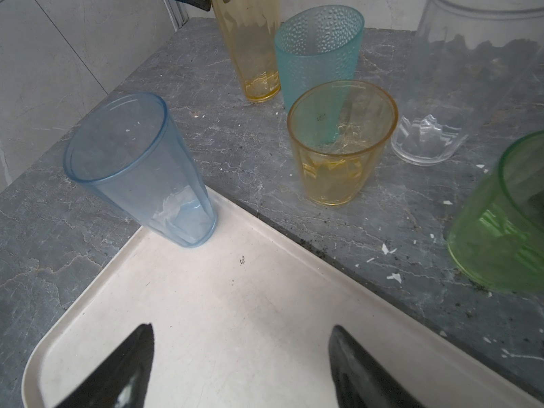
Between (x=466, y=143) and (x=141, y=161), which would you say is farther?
(x=466, y=143)

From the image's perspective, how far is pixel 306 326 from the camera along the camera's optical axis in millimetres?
205

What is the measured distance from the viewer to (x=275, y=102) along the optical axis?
35.6 cm

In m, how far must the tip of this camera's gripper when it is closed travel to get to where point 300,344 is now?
0.128

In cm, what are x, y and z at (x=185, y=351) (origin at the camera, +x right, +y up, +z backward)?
(-8.2, -13.0, -20.5)

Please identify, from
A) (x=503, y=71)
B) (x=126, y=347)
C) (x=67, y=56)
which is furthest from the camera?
(x=67, y=56)

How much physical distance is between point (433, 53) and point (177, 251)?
28.4cm

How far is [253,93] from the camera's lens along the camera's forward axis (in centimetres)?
35.2

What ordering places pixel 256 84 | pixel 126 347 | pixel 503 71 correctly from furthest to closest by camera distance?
pixel 256 84 > pixel 503 71 > pixel 126 347

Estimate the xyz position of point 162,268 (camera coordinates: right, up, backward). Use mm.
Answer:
(-128, -69, -247)

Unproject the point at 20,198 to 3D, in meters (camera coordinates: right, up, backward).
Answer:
(-0.448, 0.010, -0.347)

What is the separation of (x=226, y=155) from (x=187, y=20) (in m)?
0.476

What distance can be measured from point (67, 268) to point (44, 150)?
14.82 inches

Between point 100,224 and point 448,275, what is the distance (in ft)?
1.305

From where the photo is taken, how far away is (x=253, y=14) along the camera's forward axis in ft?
0.867

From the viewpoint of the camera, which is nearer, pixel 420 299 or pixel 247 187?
pixel 420 299

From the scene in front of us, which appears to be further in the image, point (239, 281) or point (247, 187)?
point (247, 187)

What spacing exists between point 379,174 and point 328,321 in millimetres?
157

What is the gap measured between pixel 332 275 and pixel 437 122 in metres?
0.158

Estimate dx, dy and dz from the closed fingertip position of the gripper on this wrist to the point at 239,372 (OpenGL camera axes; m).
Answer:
(-0.014, -0.085, -0.100)

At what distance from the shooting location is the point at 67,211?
1.027ft

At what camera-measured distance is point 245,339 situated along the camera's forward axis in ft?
0.672

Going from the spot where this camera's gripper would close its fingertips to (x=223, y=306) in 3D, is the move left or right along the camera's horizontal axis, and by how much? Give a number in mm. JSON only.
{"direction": "left", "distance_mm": 34}

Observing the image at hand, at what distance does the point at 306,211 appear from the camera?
0.261 meters

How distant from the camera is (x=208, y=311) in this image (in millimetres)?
219

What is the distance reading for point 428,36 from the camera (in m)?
0.185

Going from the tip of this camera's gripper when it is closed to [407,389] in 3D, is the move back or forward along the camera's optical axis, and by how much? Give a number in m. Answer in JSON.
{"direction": "back", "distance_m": 0.027}
